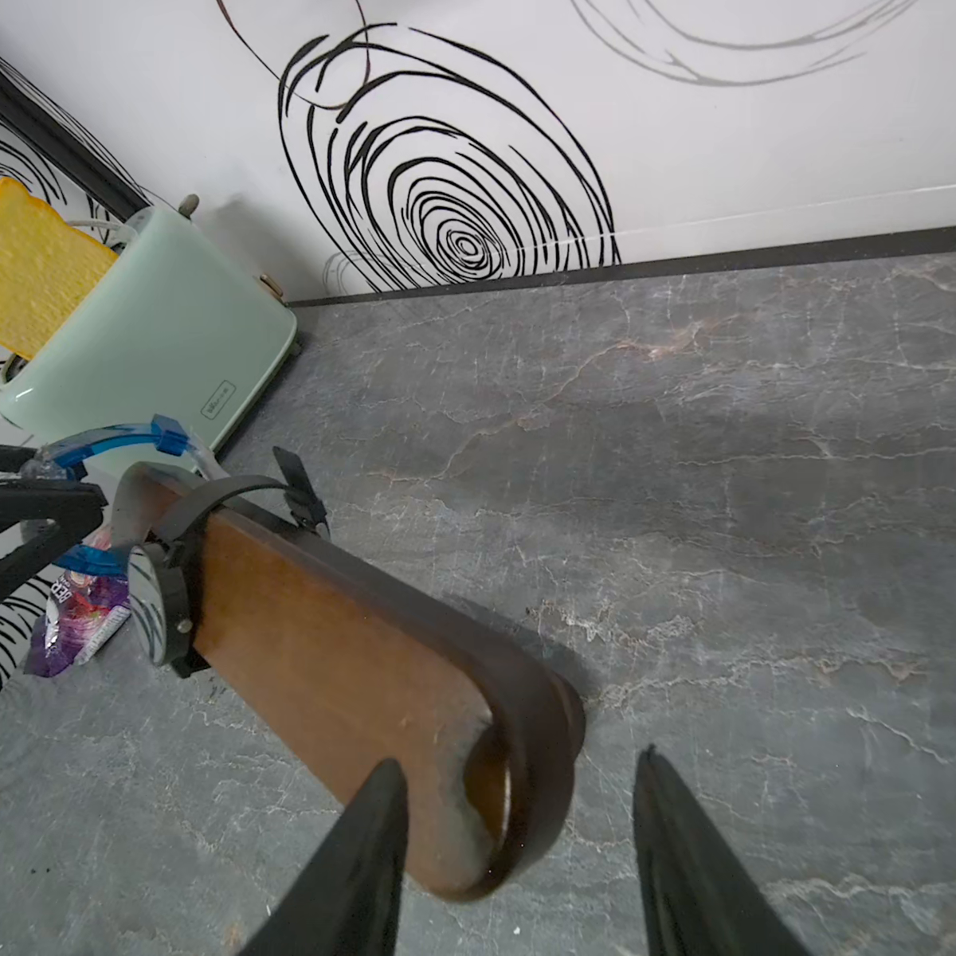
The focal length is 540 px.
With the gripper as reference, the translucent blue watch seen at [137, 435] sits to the left.
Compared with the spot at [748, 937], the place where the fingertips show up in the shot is higher.
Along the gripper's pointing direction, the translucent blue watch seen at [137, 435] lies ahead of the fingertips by 15.8 centimeters.
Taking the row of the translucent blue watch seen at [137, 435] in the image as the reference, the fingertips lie below it.
